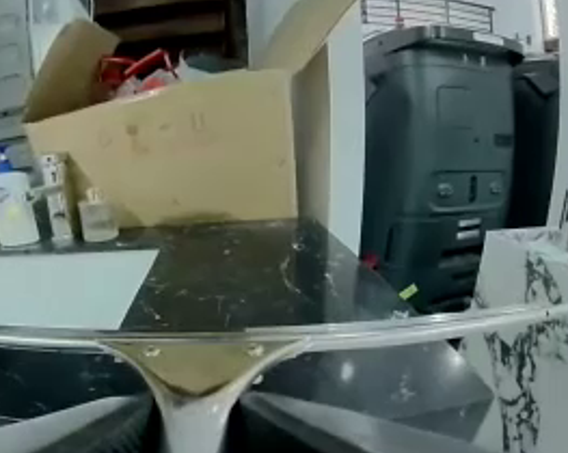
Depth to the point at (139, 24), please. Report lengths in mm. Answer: The camera is 1981 millimeters from the point at (139, 24).
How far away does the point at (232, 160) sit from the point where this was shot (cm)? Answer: About 60.8 centimeters from the camera.
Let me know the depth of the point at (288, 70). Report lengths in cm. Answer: 56.5 centimeters or so.
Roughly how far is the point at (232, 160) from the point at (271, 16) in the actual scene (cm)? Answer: The distance is about 119.6 centimeters.
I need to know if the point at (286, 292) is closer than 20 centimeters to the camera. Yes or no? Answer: No
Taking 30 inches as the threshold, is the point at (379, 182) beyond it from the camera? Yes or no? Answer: Yes
